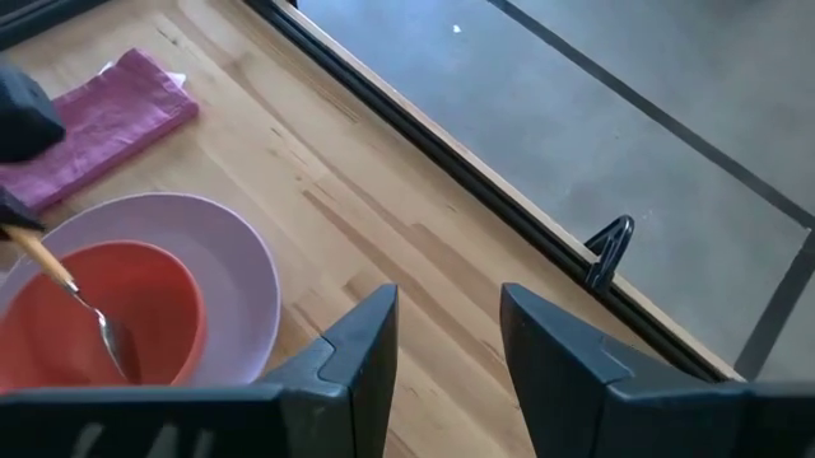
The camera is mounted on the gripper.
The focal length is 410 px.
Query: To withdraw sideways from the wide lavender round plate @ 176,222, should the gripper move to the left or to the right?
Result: Right.
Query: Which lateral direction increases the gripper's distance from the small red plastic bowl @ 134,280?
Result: Right.
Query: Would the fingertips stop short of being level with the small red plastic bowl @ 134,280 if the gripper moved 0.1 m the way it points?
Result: Yes.
